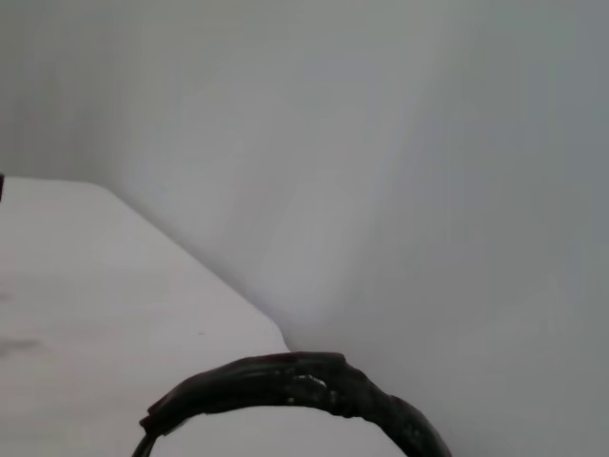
the point at (349,430) distance from lens (millimetres):
450
farther target (the point at (442,365), the point at (249,274)):
point at (249,274)
the point at (424,253) distance from the point at (544,99) (millimetres):
149
the point at (544,99) depth value (millimetres):
415
the point at (107,58) distance to camera (millimetres):
783
the point at (424,253) observed depth (millimetres):
481
the point at (178,440) depth from viewpoint (millimetres):
378
